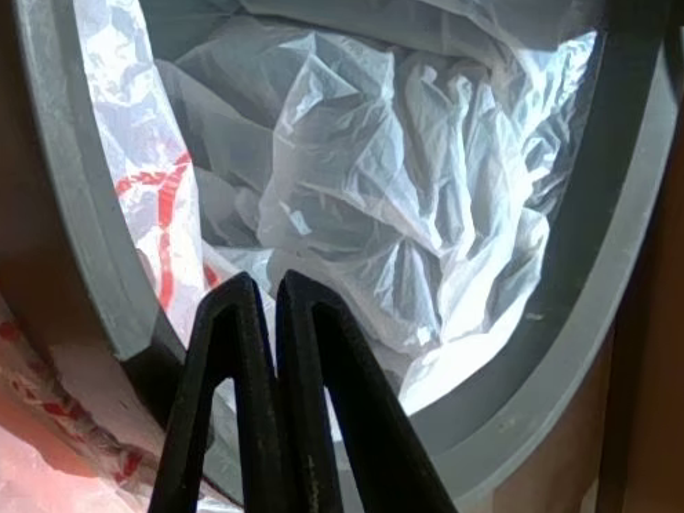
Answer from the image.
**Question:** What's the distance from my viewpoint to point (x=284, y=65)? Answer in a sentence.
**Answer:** The camera sees point (x=284, y=65) at a depth of 26.1 centimetres.

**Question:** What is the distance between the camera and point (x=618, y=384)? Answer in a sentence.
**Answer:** The distance from the camera to point (x=618, y=384) is 134.9 centimetres.

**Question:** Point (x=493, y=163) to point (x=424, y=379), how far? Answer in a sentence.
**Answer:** The Euclidean distance from point (x=493, y=163) to point (x=424, y=379) measures 6.4 centimetres.

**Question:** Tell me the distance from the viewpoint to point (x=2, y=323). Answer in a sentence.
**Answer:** The camera sees point (x=2, y=323) at a depth of 13.9 centimetres.

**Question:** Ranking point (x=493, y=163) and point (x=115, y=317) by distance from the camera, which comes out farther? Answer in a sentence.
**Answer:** Of point (x=493, y=163) and point (x=115, y=317), the more remote from the camera is point (x=493, y=163).

